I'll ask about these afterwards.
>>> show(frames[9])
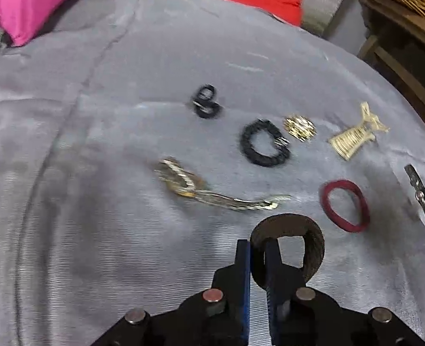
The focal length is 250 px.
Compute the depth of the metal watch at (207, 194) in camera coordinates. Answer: About 20.4 centimeters.
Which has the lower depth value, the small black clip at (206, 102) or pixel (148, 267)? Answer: The closer one is pixel (148, 267).
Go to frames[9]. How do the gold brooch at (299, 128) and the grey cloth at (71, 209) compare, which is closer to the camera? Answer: The grey cloth is nearer the lens.
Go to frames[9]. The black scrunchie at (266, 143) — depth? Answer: Around 25.2 centimeters.
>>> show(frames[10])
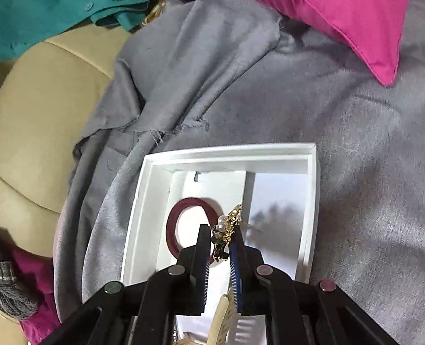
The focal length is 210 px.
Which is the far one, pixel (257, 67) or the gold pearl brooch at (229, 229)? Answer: Pixel (257, 67), I'd say.
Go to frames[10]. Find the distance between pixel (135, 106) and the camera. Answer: Around 26.9 centimeters.
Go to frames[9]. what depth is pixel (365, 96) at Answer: It's about 41.6 centimeters away.
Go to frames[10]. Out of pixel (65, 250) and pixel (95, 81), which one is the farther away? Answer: The farther one is pixel (95, 81).
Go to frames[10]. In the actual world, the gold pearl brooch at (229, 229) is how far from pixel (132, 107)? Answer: Just about 23.0 centimeters.
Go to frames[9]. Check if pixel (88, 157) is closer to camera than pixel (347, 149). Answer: yes
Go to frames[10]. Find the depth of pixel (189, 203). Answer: Depth: 16.1 centimeters.
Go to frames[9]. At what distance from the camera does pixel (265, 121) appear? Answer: Roughly 26.3 centimeters.
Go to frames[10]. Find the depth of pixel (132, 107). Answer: 27.1 centimeters from the camera.
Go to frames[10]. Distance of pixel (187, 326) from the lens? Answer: It's 13.8 centimeters away.
